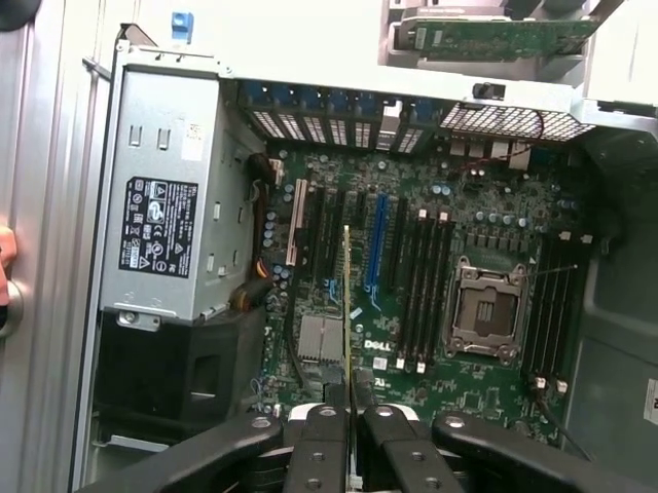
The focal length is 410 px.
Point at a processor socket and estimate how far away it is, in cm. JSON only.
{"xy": [487, 298], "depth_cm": 39.8}
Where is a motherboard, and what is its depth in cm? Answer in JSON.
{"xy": [469, 249], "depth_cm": 40.0}
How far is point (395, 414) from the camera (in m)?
0.110
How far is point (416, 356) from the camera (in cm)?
40.2
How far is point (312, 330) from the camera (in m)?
0.407
